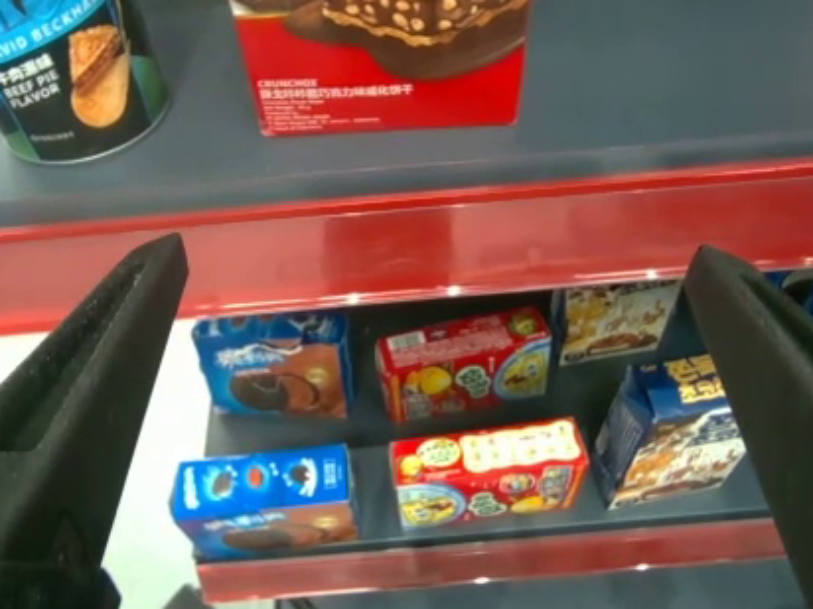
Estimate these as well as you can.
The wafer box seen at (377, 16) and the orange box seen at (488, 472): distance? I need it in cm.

The real-world distance between the wafer box seen at (377, 16) and the orange box seen at (488, 472) is approximately 35.5 cm.

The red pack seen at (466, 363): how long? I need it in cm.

The estimated length of the red pack seen at (466, 363) is 14.9 cm.

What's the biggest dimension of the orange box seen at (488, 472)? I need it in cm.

Taking its longest dimension, the orange box seen at (488, 472) measures about 14.4 cm.

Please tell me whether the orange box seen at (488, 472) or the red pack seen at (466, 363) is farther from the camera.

Comparing the orange box seen at (488, 472) with the red pack seen at (466, 363), the object at greater depth is the red pack.

